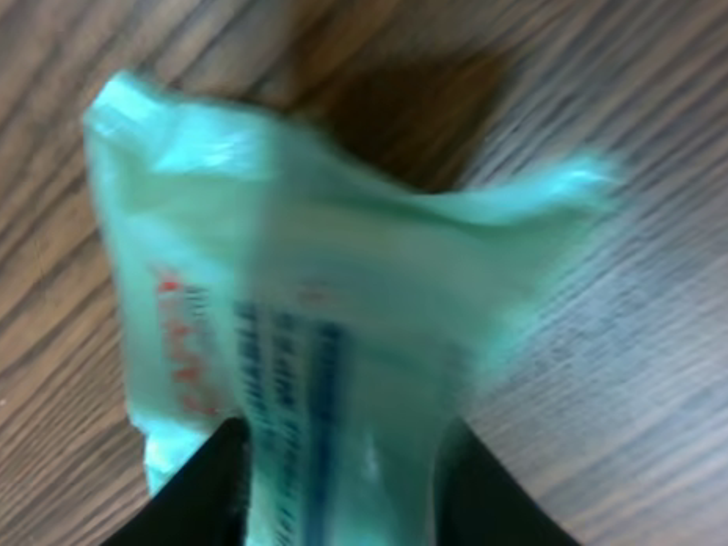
Specify the displacement of the fingertips to the green packet at x=265, y=231, resolved along the gripper's left-right, up-down and forward-back axes. Report lengths in centimeters. Use a full sentence.
=> The fingertips will meet the green packet at x=265, y=231 after a gripper-frame move of 1.2 centimetres to the left, 3.7 centimetres up and 1.5 centimetres forward.
